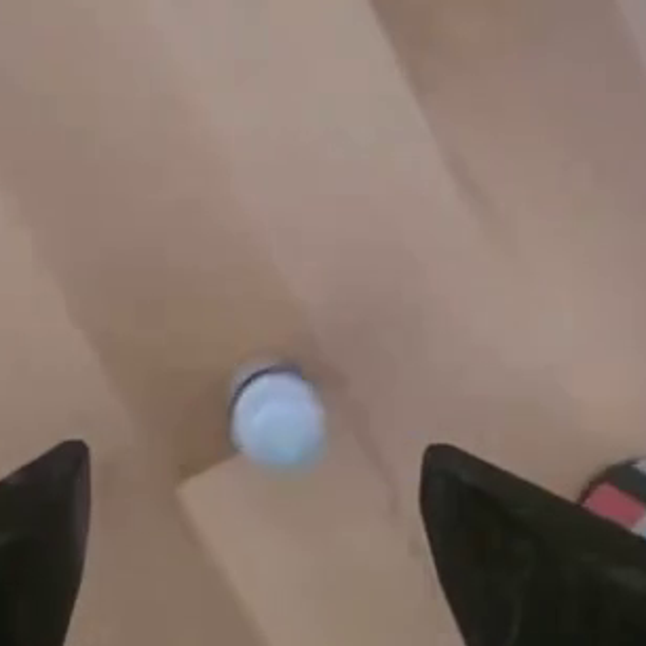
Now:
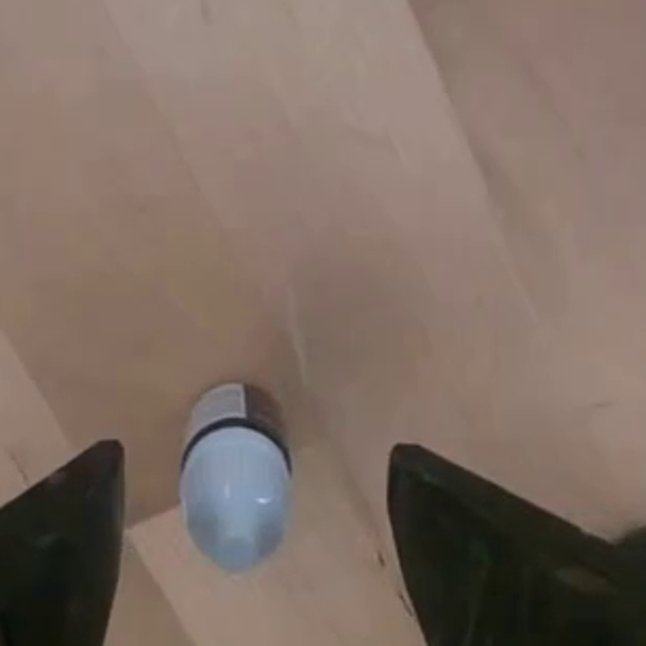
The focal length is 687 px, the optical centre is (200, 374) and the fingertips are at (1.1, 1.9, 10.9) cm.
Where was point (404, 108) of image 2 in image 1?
[396, 135]
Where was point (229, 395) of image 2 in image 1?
[261, 365]
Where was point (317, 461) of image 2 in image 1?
[339, 422]
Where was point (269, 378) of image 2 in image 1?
[294, 351]
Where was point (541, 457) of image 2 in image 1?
[523, 408]
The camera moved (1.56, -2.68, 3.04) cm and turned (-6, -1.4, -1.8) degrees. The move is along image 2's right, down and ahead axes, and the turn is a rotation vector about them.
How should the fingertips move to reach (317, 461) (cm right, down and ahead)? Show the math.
Match in image 1: (339, 422)
Lens distortion: small
Corrected for the turn = (339, 422) rotated by (6, 1.4, 1.8) degrees = (356, 355)
Disparity in y = 355 - 461 = -106 px
Pixels from centre = 355 - 374 = -19 px
Depth = (focal length * move down - pixels from centre * move ahead) / disparity = (687 * (-2.68) - (-19) * 3.04) / (-106) = (-1841.16 - (-57.76)) / (-106) = -1783.4 / (-106) = 16.8 cm
Right of the camera = (x - centre x) * depth / focal length = (317 - 200) * 16.8 / 687 = 2.9 cm
Down from the camera = (y - centre y) * depth / focal length = (461 - 374) * 16.8 / 687 = 2.1 cm
Offset = (right, down, depth) - fingertips = (2.9, 2.1, 16.8) - (1.1, 1.9, 10.9) = (1.8, 0.2, 5.9) cm
If I closed now, would that point be between the fingertips? no
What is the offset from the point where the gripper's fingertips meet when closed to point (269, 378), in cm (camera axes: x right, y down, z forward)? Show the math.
Match in image 1: (294, 351)
Lens distortion: small
Corrected for the turn = (294, 351) rotated by (6, 1.4, 1.8) degrees = (314, 282)
Disparity in y = 282 - 378 = -96 px
Pixels from centre = 282 - 374 = -92 px
Depth = (focal length * move down - pixels from centre * move ahead) / disparity = (687 * (-2.68) - (-92) * 3.04) / (-96) = (-1841.16 - (-279.68)) / (-96) = -1561.48 / (-96) = 16.3 cm
Right of the camera = (x - centre x) * depth / focal length = (269 - 200) * 16.3 / 687 = 1.6 cm
Down from the camera = (y - centre y) * depth / focal length = (378 - 374) * 16.3 / 687 = 0.1 cm
Offset = (right, down, depth) - fingertips = (1.6, 0.1, 16.3) - (1.1, 1.9, 10.9) = (0.5, -1.8, 5.4) cm
If I closed now, would that point be between the fingertips? no
